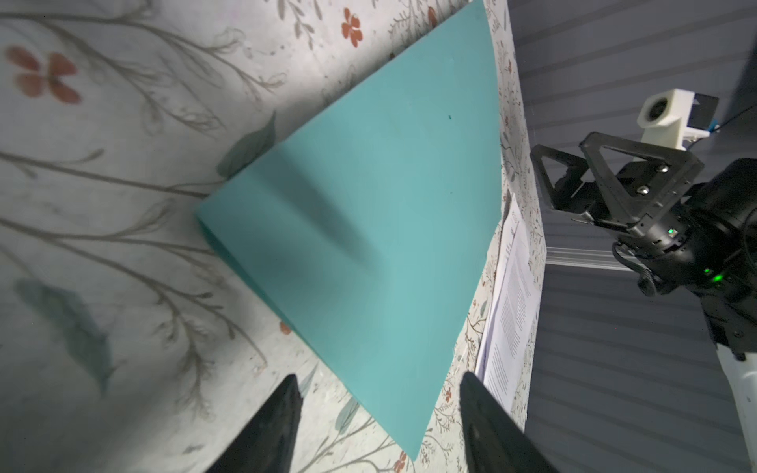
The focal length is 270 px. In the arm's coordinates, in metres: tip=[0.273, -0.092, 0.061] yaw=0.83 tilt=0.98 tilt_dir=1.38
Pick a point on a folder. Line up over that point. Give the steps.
Folder: at (369, 205)
Going straight down, the gripper lands at: (296, 353)
Error right in the picture ~ 0.034 m
Error up in the picture ~ 0.065 m
Picture right, in the arm's axes = (cos(yaw), sin(yaw)) = (cos(0.83), sin(0.83)) = (0.675, 0.738)
Picture up, in the arm's axes = (-sin(yaw), cos(yaw)) = (-0.738, 0.675)
Move = error right * picture right + error up * picture up = 0.034 * (0.675, 0.738) + 0.065 * (-0.738, 0.675) = (-0.025, 0.069) m
New position = tip + move = (0.273, -0.092) + (-0.025, 0.069) = (0.248, -0.023) m
Length of the move = sqrt((-0.025)**2 + 0.069**2) = 0.073 m
Already lined up (within 0.02 m)? 0.073 >= 0.02, so no
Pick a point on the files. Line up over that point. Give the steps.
Files: at (511, 286)
Going straight down, the gripper lands at: (296, 353)
Error right in the picture ~ 0.428 m
Error up in the picture ~ -0.037 m (measured in the arm's xy plane; from this camera angle, the point appears above the landing spot)
Picture right, in the arm's axes = (cos(yaw), sin(yaw)) = (cos(0.83), sin(0.83)) = (0.675, 0.738)
Picture up, in the arm's axes = (-sin(yaw), cos(yaw)) = (-0.738, 0.675)
Move = error right * picture right + error up * picture up = 0.428 * (0.675, 0.738) + (-0.037) * (-0.738, 0.675) = (0.316, 0.291) m
New position = tip + move = (0.273, -0.092) + (0.316, 0.291) = (0.589, 0.199) m
Length of the move = sqrt(0.316**2 + 0.291**2) = 0.430 m
Already lined up (within 0.02 m)? 0.430 >= 0.02, so no
